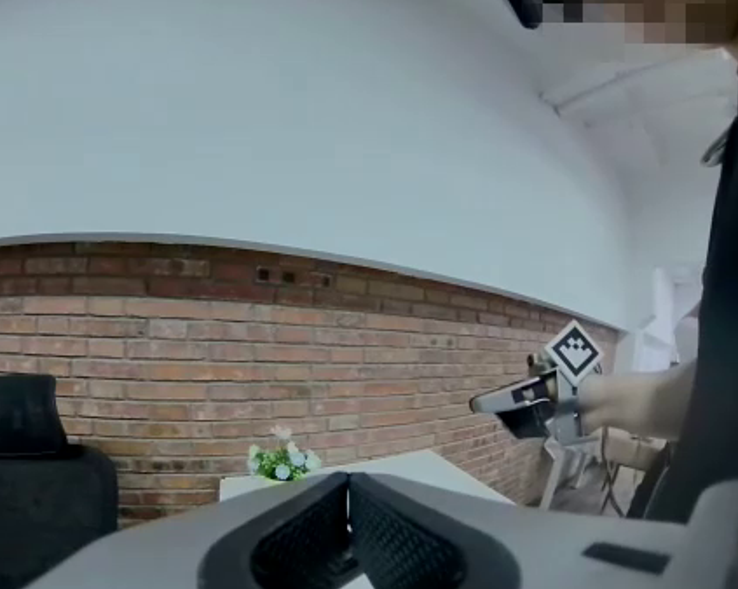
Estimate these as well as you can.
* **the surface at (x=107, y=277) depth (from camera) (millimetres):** 535
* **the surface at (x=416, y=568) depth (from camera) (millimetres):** 52
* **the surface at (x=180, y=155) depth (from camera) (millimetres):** 535
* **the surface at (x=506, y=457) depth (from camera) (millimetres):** 1243
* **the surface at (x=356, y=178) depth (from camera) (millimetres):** 751
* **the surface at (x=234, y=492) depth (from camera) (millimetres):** 545
